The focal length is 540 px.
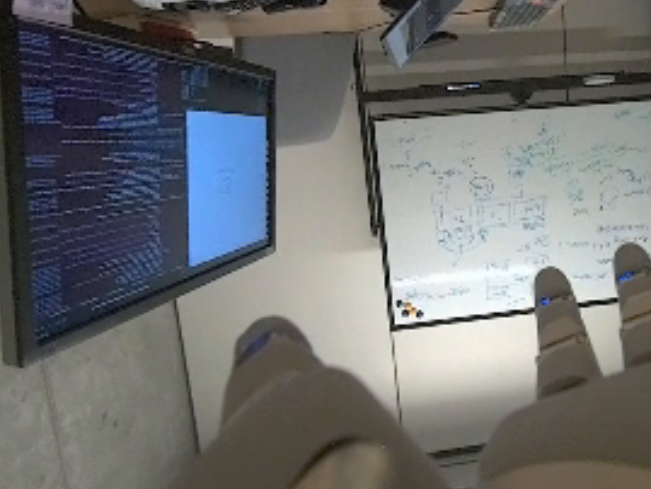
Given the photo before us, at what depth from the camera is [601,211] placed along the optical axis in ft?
6.26

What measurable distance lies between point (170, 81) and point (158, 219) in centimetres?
19.6

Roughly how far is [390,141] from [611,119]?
2.829 ft

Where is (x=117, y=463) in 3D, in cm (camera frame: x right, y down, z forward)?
(-63.9, 67.2, 216.4)

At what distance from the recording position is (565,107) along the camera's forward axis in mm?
1885

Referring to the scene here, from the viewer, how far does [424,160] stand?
2.04 m

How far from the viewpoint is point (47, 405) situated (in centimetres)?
187.6

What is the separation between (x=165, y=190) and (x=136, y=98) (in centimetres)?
13.6

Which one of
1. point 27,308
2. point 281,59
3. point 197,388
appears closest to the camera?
point 27,308

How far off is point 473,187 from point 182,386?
1.48 m

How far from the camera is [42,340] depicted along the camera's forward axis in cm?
76.4

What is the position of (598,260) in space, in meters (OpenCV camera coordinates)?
(1.071, 0.065, 1.937)

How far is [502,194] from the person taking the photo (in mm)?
1992

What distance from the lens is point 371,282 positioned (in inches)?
94.49

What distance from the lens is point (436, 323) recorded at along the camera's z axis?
7.077ft

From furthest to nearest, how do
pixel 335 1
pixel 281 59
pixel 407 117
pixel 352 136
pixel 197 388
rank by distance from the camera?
1. pixel 197 388
2. pixel 352 136
3. pixel 407 117
4. pixel 281 59
5. pixel 335 1

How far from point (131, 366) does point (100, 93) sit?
1634 mm

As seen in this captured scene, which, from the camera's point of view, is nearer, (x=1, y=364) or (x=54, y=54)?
(x=54, y=54)

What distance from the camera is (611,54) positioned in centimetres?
185.9

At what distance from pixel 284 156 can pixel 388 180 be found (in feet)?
1.60

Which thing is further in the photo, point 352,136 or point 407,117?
point 352,136

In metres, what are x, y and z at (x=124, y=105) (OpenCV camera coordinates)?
(-0.252, -0.176, 0.853)

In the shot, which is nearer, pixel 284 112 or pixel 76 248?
pixel 76 248
